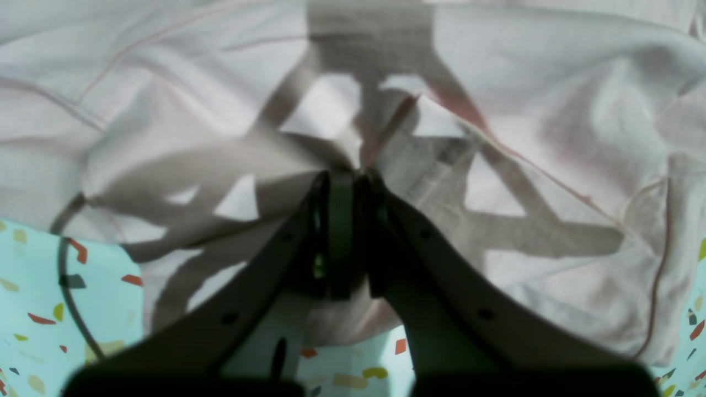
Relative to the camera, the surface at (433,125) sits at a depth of 10.9 cm.
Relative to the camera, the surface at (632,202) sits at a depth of 13.0 cm.
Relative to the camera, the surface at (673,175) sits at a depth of 13.0 cm.
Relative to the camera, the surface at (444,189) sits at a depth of 11.8 cm.
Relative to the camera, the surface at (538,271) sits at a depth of 13.3 cm.
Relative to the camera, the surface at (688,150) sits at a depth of 12.7 cm.
